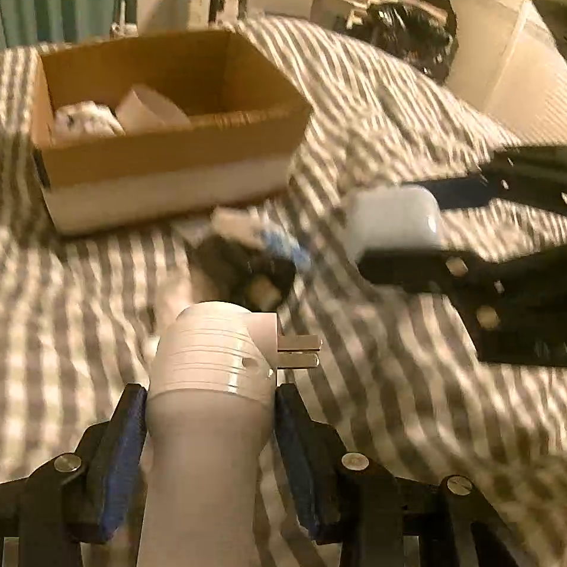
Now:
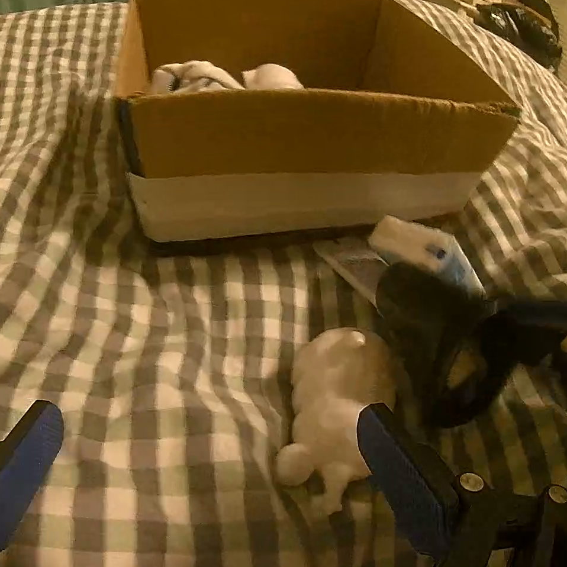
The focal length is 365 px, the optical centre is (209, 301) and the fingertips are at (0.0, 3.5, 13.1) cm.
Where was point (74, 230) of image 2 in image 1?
[9, 228]
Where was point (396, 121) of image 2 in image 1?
[221, 133]
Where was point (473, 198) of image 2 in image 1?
[296, 177]
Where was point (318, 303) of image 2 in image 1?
[173, 259]
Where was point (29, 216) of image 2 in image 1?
out of view
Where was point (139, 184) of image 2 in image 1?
[50, 197]
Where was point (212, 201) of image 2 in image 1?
[93, 201]
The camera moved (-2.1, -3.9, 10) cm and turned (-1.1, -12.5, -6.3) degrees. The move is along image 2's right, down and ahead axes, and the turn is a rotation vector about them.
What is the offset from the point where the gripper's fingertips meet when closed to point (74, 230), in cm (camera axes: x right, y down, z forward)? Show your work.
Match in image 1: (9, 228)
Lens distortion: too large to triangulate
Depth ≈ 16.6 cm
Right of the camera ≈ -6.5 cm
Down from the camera ≈ -3.5 cm
From the fingertips = (right, down, depth) - fingertips = (-6.5, -3.5, 16.6) - (0.0, 3.5, 13.1) = (-6.5, -7.0, 3.5) cm
Would the fingertips close on that exact spot? no
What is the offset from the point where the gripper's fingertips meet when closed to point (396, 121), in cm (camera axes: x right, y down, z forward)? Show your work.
Match in image 1: (221, 133)
Lens distortion: too large to triangulate
Depth ≈ 13.1 cm
Right of the camera ≈ 8.3 cm
Down from the camera ≈ -8.0 cm
From the fingertips = (right, down, depth) - fingertips = (8.3, -8.0, 13.1) - (0.0, 3.5, 13.1) = (8.3, -11.5, 0.0) cm
Would the fingertips close on that exact spot? no
